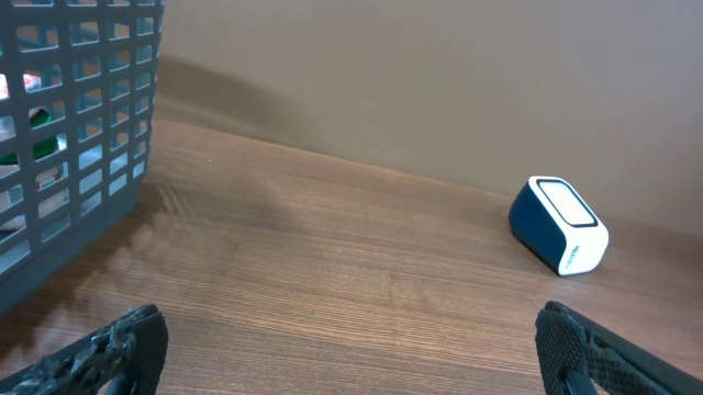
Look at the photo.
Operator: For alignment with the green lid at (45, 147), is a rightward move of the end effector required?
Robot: No
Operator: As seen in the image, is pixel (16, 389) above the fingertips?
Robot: No
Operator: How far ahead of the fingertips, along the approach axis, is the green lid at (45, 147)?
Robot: 15.5 cm
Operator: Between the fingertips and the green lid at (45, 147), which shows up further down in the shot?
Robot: The fingertips
